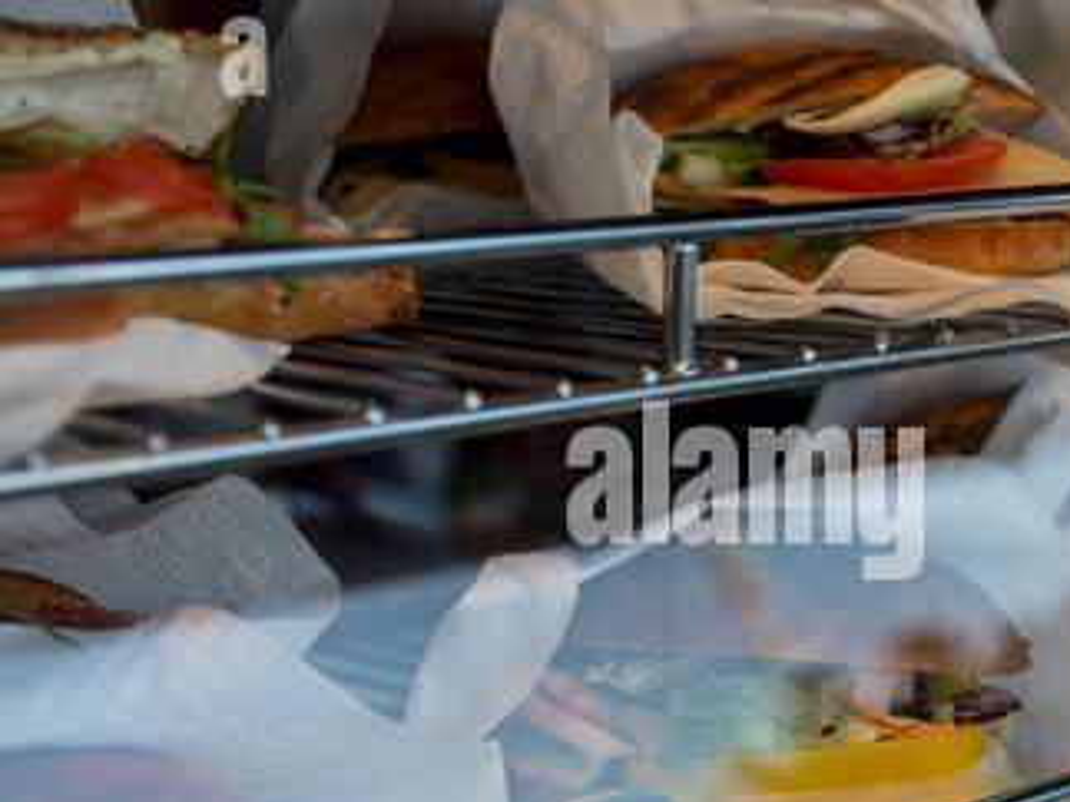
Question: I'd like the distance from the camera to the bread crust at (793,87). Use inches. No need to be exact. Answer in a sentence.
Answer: The camera is separated from the bread crust at (793,87) by 43 inches.

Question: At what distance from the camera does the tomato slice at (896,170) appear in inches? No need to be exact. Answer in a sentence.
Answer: The camera is separated from the tomato slice at (896,170) by 43 inches.

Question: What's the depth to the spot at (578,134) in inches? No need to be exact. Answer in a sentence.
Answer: The estimated depth of the spot at (578,134) from the camera is 41 inches.

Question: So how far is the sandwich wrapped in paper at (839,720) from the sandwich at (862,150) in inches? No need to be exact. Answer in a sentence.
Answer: A string stretched from the sandwich wrapped in paper at (839,720) to the sandwich at (862,150) would measure 6 inches.

